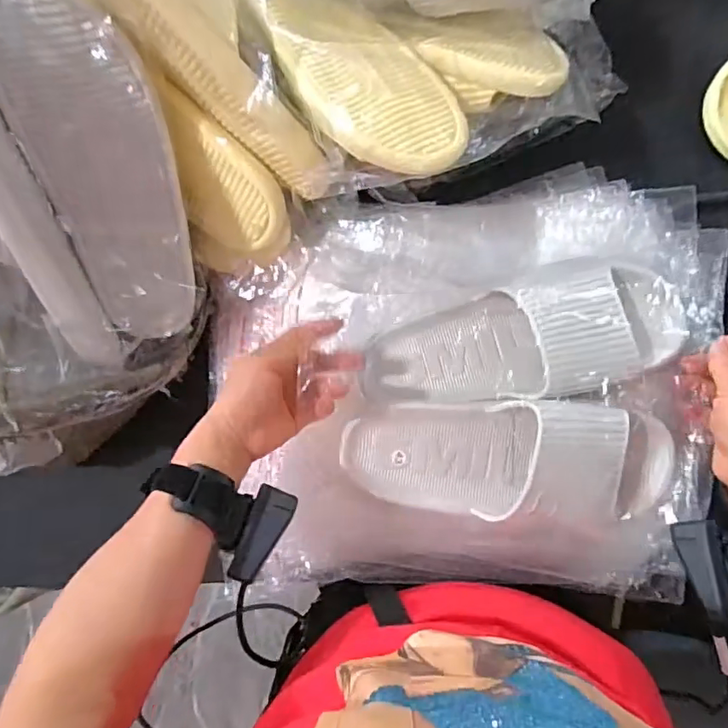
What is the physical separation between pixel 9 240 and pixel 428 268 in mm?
331

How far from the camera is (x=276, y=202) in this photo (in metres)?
0.51

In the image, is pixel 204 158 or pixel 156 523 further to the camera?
pixel 204 158

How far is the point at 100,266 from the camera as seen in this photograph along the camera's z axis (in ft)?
1.56

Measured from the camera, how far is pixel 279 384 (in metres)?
0.42

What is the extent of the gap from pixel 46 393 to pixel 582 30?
58.4 centimetres

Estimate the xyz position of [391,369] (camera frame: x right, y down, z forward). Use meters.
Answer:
(0.026, 0.007, 0.511)

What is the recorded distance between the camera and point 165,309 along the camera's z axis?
0.50 metres

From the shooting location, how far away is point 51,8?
0.40m

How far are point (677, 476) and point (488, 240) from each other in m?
0.26

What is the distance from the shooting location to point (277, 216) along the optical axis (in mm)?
512

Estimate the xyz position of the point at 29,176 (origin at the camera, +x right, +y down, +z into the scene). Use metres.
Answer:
(-0.248, -0.137, 0.433)

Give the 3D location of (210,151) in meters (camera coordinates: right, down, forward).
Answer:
(-0.128, -0.177, 0.491)

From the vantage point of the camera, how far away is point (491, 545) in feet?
1.50

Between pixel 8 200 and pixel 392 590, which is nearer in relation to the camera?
pixel 8 200

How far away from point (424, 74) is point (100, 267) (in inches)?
11.94

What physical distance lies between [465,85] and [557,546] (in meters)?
0.38

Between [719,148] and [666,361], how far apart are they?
10.55 inches

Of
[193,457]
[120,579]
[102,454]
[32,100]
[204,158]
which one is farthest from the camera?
[102,454]

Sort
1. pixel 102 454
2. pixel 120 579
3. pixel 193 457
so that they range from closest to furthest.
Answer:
pixel 120 579 < pixel 193 457 < pixel 102 454

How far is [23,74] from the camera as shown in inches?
16.47

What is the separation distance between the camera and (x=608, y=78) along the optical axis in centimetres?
56.2

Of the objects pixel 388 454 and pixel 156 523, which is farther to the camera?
pixel 388 454
